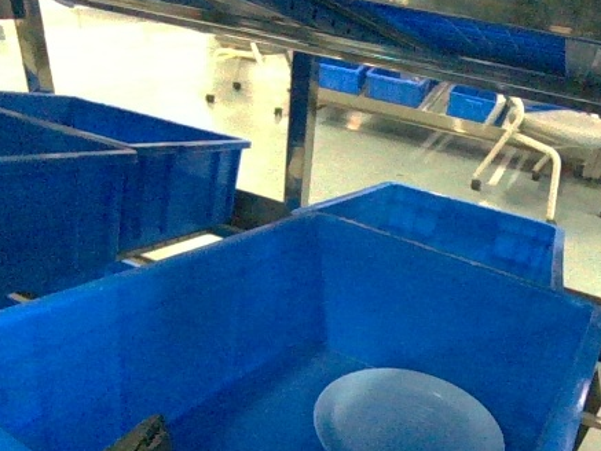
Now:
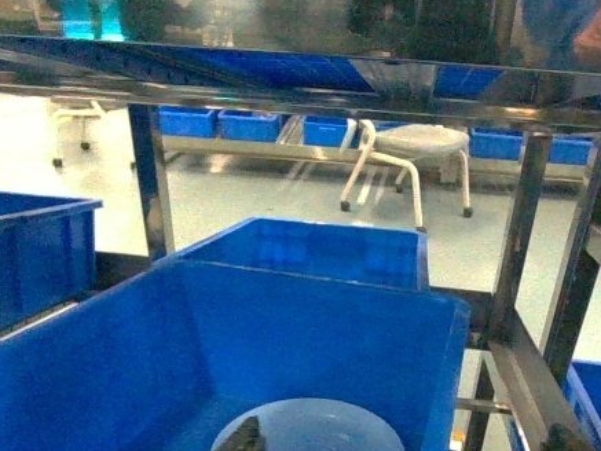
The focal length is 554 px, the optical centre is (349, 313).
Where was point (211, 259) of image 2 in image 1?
[346, 216]
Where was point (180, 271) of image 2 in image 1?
[318, 224]
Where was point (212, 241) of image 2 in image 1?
[348, 199]
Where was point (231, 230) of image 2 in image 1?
[368, 191]
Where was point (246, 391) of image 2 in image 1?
[357, 351]
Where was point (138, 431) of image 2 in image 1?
[252, 366]
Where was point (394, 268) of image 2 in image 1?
[522, 259]
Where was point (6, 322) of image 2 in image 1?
[150, 240]
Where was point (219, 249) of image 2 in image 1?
[353, 208]
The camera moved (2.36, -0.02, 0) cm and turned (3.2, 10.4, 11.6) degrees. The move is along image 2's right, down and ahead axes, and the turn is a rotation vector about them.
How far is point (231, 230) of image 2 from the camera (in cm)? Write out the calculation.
Match in image 1: (368, 191)
Lens distortion: small
Corrected for the turn = (368, 191) rotated by (-3.2, -10.4, -11.6) degrees = (246, 230)
Disparity in x = 246 - 231 = 15 px
Pixels from centre = 246 - 349 = -103 px
Depth = (focal length * move right - pixels from centre * move ahead) / disparity = (554 * 2.36 - (-103) * 0) / 15 = (1307.44 - 0) / 15 = 1307.44 / 15 = 87.2 cm
